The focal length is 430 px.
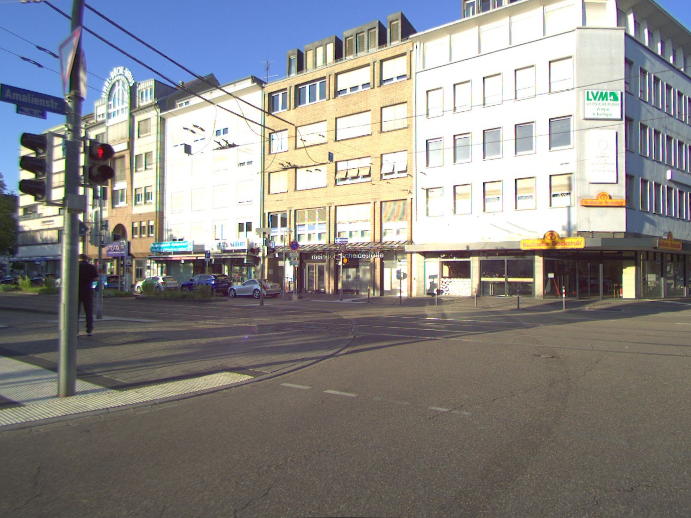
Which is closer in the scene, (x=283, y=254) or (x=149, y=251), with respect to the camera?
(x=283, y=254)

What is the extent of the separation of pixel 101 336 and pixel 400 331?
6291mm

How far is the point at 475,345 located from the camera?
8092mm

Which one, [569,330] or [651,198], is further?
[651,198]

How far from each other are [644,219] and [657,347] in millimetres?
20898

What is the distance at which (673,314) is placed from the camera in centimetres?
1455

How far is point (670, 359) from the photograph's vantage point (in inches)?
270

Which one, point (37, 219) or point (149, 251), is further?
point (37, 219)

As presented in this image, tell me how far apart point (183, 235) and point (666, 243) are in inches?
1370

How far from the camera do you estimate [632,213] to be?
23.7 meters

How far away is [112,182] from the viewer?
45796mm

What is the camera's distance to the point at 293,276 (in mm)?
33210

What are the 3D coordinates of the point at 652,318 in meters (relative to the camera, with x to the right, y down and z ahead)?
(9.32, 1.75, 12.86)

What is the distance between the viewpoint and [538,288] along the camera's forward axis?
23.7 metres

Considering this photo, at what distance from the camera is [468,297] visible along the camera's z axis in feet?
74.3

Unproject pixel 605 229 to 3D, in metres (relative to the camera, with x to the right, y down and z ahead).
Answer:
(13.93, -1.50, 22.78)

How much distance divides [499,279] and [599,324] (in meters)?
17.6

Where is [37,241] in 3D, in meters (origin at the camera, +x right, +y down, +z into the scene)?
(-39.51, -2.14, 54.62)

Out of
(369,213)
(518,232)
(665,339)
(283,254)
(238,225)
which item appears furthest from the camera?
(238,225)

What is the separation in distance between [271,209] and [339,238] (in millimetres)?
11926

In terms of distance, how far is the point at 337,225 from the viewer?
102ft

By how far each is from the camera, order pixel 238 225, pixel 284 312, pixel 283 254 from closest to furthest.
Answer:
pixel 284 312 < pixel 283 254 < pixel 238 225

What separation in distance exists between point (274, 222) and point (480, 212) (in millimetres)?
16437
